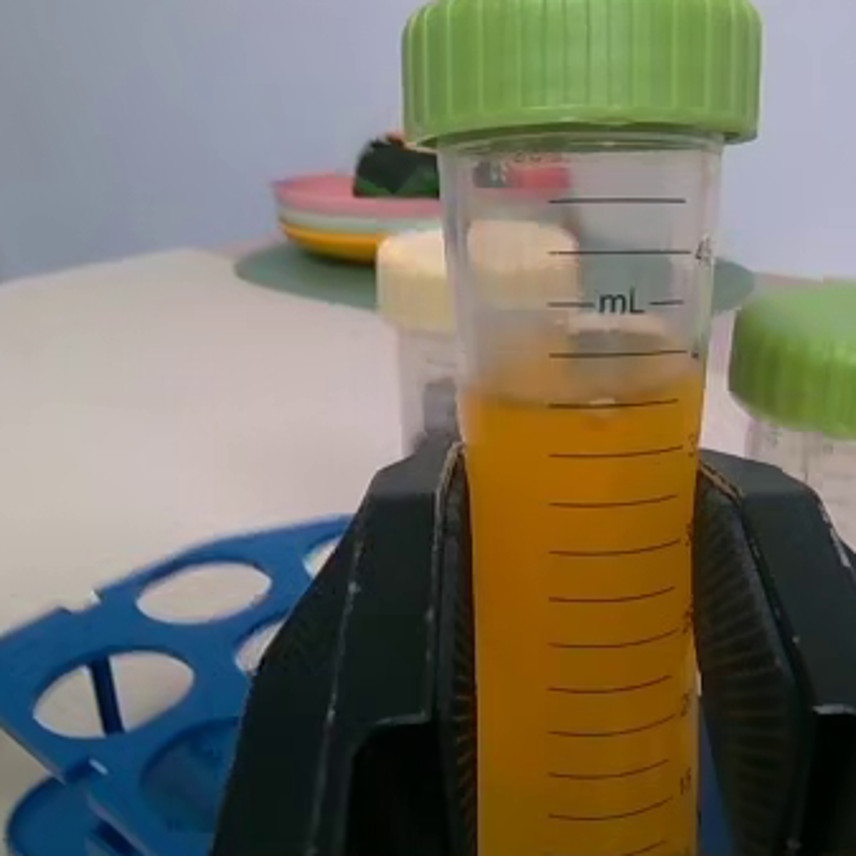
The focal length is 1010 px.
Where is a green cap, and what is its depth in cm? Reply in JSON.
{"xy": [585, 52], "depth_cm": 7.7}
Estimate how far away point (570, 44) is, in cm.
7.7
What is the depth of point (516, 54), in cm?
7.8
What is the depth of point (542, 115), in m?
0.08
